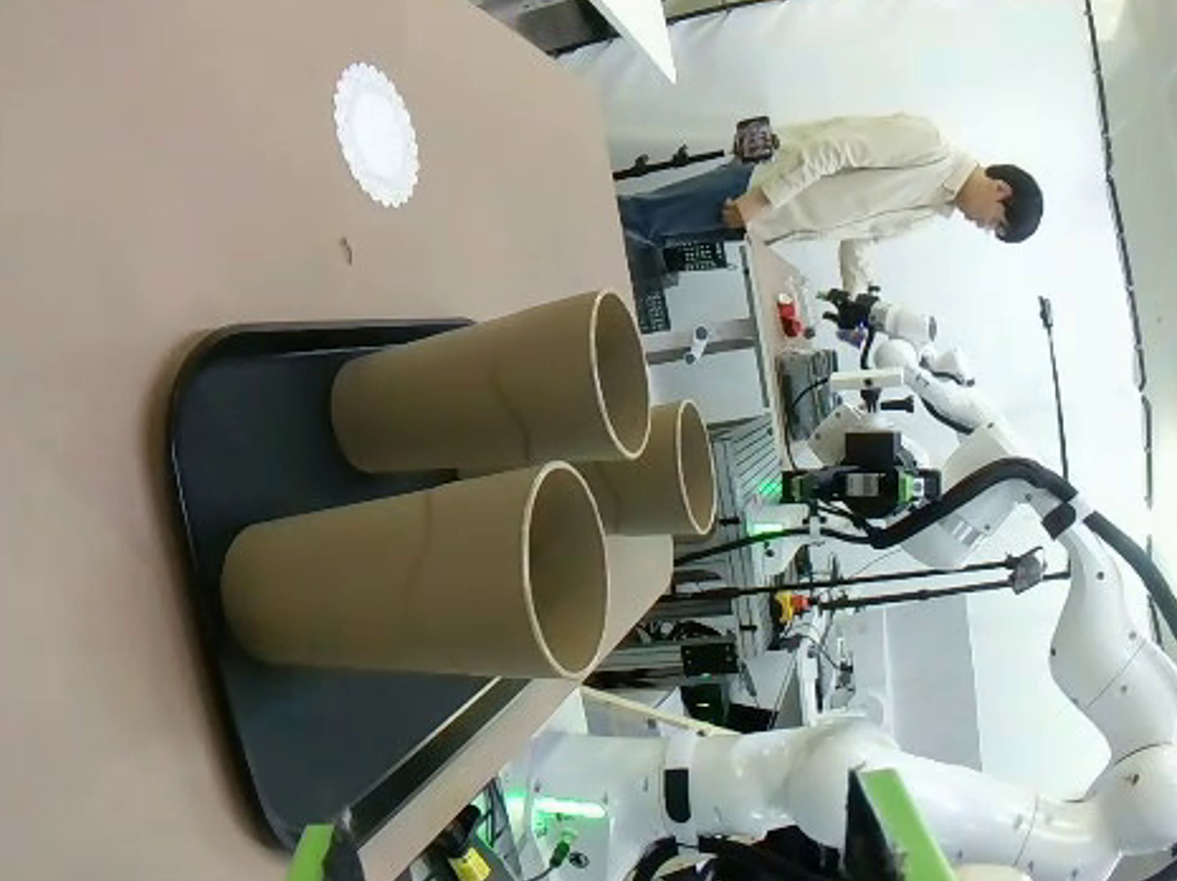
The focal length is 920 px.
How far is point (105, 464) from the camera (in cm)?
32.1
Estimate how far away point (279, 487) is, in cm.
42.0
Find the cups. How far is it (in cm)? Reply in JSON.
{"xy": [431, 581], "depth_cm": 33.4}
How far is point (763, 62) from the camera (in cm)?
318.1
